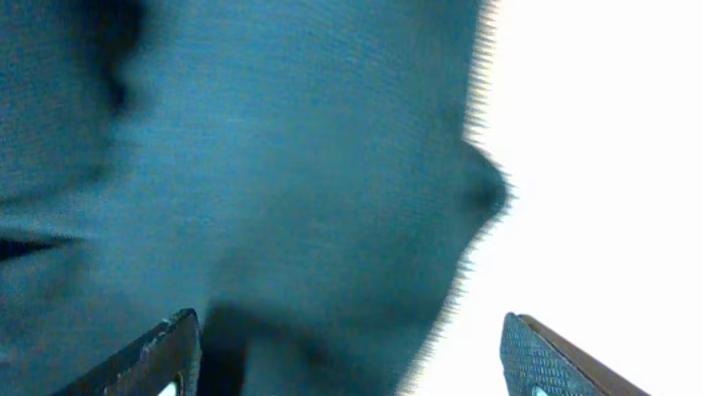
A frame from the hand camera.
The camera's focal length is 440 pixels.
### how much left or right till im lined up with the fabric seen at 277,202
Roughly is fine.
left: 3 cm

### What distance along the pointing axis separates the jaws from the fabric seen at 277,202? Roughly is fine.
5 cm

